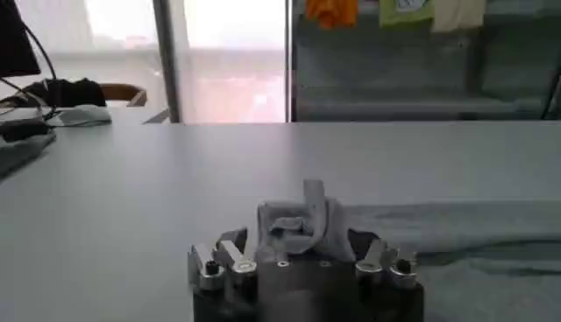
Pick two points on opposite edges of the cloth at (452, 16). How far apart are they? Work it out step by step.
Actual size ≈ 18.5 cm
Opposite edges: (434, 16), (483, 16)
Apparent size = 483 − 434 = 49 px
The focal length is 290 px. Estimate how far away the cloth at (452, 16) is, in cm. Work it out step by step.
Distance = focal length × actual size ÷ apparent size = 290 × 18.5 ÷ 49 = 109.5 cm
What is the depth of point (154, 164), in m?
0.424
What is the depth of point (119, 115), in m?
0.717
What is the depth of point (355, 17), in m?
1.029
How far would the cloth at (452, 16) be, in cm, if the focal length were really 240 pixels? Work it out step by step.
Distance = focal length × actual size ÷ apparent size = 240 × 18.5 ÷ 49 = 90.6 cm
